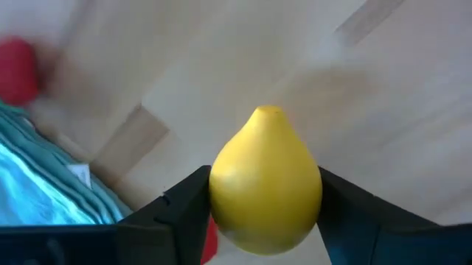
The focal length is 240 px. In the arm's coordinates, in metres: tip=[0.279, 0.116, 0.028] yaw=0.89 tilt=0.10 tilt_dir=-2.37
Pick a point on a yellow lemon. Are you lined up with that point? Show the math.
Yellow lemon: pixel (265, 180)
Spot straight below the gripper: (260, 176)
Error right in the image ≈ 0.002 m
Error up in the image ≈ 0.015 m
Image right, in the arm's axes = (cos(yaw), sin(yaw)) = (cos(0.89), sin(0.89)) = (0.629, 0.777)
Image up, in the arm's axes = (-sin(yaw), cos(yaw)) = (-0.777, 0.629)
Move = error right × image right + error up × image up = 0.002 × (0.629, 0.777) + 0.015 × (-0.777, 0.629) = (-0.010, 0.011) m
Goal = tip + move = (0.279, 0.116) + (-0.010, 0.011) = (0.269, 0.127) m
Distance to move = √((-0.010)² + 0.011²) = 0.015 m
Lined up (within 0.02 m)? 0.015 < 0.02, so yes
